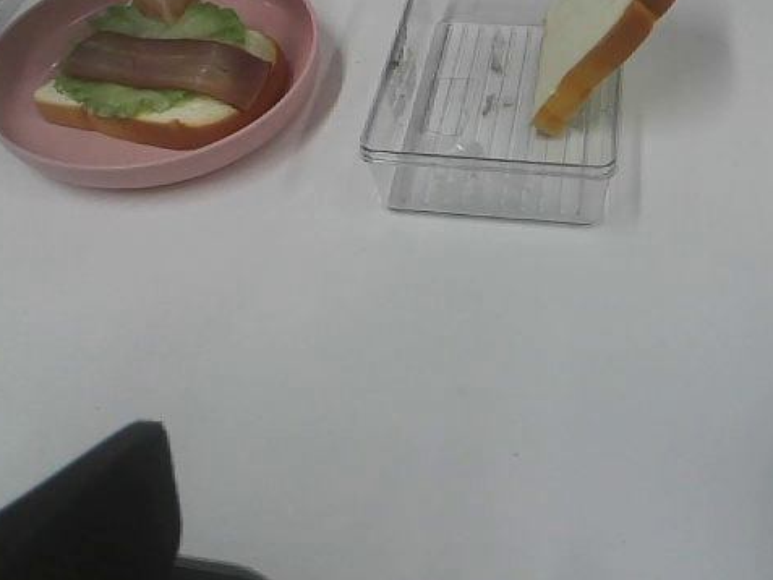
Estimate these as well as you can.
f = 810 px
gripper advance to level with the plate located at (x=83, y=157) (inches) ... 14.6
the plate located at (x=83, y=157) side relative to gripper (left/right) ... left
